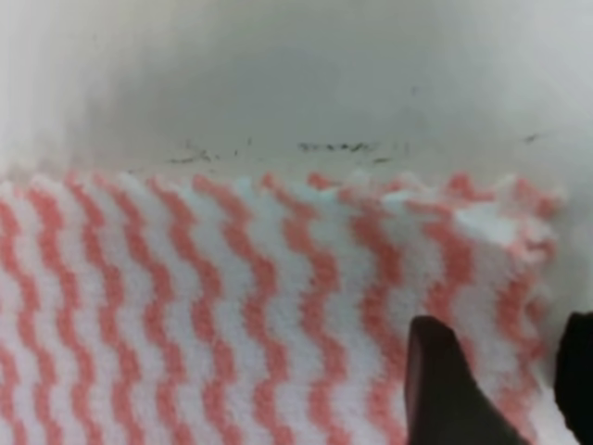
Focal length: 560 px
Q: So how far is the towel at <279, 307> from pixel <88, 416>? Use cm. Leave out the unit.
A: 6.9
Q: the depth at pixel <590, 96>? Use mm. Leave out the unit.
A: 109
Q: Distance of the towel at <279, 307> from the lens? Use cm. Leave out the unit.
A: 13.6
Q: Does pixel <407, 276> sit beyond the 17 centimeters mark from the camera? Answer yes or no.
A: No.
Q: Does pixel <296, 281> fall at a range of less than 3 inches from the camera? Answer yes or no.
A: No.
